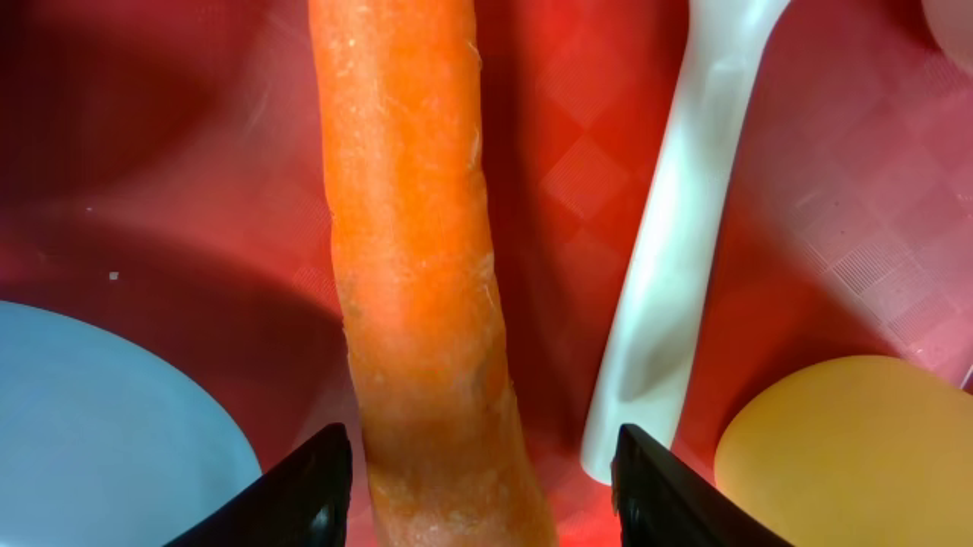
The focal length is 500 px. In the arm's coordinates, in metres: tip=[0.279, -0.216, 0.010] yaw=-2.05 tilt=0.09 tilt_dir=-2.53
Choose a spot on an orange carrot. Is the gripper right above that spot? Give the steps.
Orange carrot: pixel (418, 274)
Spot straight below the gripper: (482, 449)
Error right in the picture ~ -0.010 m
Error up in the picture ~ 0.042 m
Picture right, in the arm's axes = (cos(yaw), sin(yaw)) = (cos(-2.05), sin(-2.05)) = (-0.461, -0.887)
Picture up, in the arm's axes = (-sin(yaw), cos(yaw)) = (0.887, -0.461)
Move = error right * picture right + error up * picture up = -0.010 * (-0.461, -0.887) + 0.042 * (0.887, -0.461) = (0.042, -0.010) m
Target = tip + move = (0.279, -0.216) + (0.042, -0.010) = (0.321, -0.226) m
Length of the move = sqrt(0.042**2 + (-0.010)**2) = 0.043 m
Lined up (within 0.02 m)? 0.043 >= 0.02, so no
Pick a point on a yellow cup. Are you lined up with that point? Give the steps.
Yellow cup: pixel (852, 455)
Spot straight below the gripper: (482, 449)
Error right in the picture ~ 0.069 m
Error up in the picture ~ 0.002 m
Picture right, in the arm's axes = (cos(yaw), sin(yaw)) = (cos(-2.05), sin(-2.05)) = (-0.461, -0.887)
Picture up, in the arm's axes = (-sin(yaw), cos(yaw)) = (0.887, -0.461)
Move = error right * picture right + error up * picture up = 0.069 * (-0.461, -0.887) + 0.002 * (0.887, -0.461) = (-0.030, -0.062) m
Target = tip + move = (0.279, -0.216) + (-0.030, -0.062) = (0.249, -0.278) m
Length of the move = sqrt((-0.030)**2 + (-0.062)**2) = 0.069 m
Lined up (within 0.02 m)? 0.069 >= 0.02, so no
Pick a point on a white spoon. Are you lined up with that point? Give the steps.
White spoon: pixel (684, 259)
Spot straight below the gripper: (482, 449)
Error right in the picture ~ 0.037 m
Error up in the picture ~ 0.036 m
Picture right, in the arm's axes = (cos(yaw), sin(yaw)) = (cos(-2.05), sin(-2.05)) = (-0.461, -0.887)
Picture up, in the arm's axes = (-sin(yaw), cos(yaw)) = (0.887, -0.461)
Move = error right * picture right + error up * picture up = 0.037 * (-0.461, -0.887) + 0.036 * (0.887, -0.461) = (0.015, -0.049) m
Target = tip + move = (0.279, -0.216) + (0.015, -0.049) = (0.294, -0.265) m
Length of the move = sqrt(0.015**2 + (-0.049)**2) = 0.051 m
Lined up (within 0.02 m)? 0.051 >= 0.02, so no
